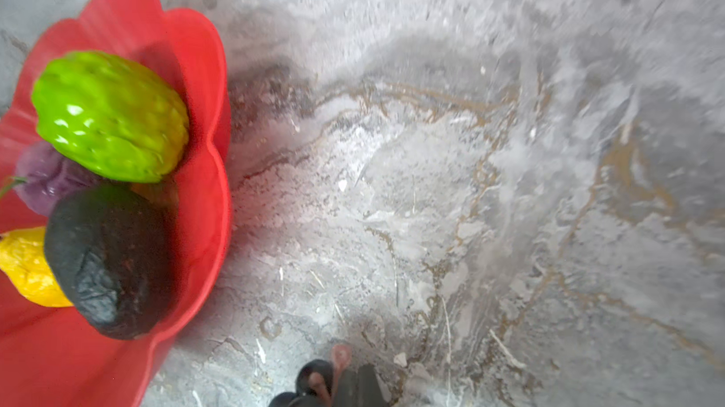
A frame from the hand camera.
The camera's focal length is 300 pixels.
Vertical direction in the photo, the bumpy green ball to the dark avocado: down.
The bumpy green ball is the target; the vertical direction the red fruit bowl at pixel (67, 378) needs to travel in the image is up.
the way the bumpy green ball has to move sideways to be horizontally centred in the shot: right.
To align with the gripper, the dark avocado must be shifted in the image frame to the right.
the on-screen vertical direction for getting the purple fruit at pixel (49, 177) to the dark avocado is down
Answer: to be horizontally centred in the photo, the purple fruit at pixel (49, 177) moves right.
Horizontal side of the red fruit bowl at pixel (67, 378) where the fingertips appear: right
